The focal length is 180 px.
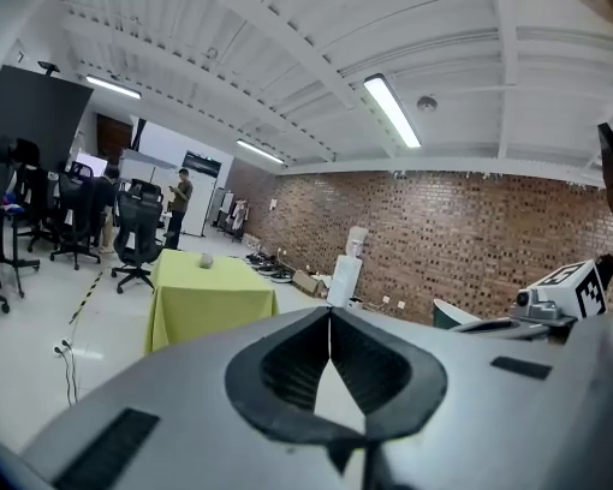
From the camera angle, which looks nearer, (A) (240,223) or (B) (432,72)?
(B) (432,72)

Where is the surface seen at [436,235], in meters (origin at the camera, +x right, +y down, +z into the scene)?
(1.777, -0.082, 2.125)

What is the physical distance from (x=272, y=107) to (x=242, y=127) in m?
1.424

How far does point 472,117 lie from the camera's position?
128.7 cm

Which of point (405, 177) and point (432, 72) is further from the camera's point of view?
point (405, 177)

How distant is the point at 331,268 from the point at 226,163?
760.6 cm

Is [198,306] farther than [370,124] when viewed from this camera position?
No

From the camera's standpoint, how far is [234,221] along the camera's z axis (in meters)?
5.989

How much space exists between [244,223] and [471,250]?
6.427 metres

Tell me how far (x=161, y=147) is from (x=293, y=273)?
7.657 metres

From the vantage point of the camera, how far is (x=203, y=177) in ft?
15.435

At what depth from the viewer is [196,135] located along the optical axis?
11.388 feet

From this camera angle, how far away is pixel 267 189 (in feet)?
18.536

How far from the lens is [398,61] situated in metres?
1.069

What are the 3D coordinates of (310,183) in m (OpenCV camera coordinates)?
(0.086, -1.474, 4.155)

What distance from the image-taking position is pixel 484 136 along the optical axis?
1.456 meters

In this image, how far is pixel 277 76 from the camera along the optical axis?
5.735ft

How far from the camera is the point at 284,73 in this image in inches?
66.22

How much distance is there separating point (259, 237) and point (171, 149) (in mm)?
5730

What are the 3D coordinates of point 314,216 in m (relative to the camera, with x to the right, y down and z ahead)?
(0.166, -0.615, 3.912)

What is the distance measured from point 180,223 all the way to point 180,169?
1002 millimetres

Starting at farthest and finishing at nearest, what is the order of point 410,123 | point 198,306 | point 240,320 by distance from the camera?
point 410,123 → point 240,320 → point 198,306

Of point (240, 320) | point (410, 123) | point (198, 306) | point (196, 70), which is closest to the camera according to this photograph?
point (198, 306)
